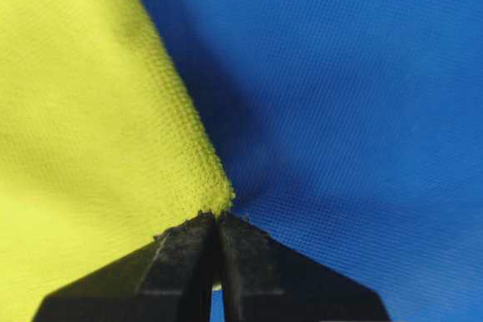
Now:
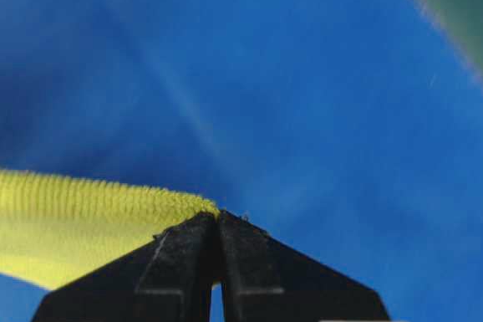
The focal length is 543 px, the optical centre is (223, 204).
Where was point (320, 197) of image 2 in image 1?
out of view
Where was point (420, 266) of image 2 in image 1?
out of view
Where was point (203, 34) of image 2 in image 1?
out of view
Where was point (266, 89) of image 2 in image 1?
out of view
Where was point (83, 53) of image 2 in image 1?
out of view
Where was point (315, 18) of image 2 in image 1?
out of view
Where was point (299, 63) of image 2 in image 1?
out of view
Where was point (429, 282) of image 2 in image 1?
out of view
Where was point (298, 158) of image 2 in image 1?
out of view
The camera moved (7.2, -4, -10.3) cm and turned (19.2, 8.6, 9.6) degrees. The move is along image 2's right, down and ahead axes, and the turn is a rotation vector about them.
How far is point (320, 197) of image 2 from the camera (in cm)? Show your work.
Match in image 1: out of view, so can't triangulate
Depth by eye ≈ 33.6 cm
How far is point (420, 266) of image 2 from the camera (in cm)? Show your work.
Match in image 1: out of view, so can't triangulate
Depth by eye ≈ 32.9 cm
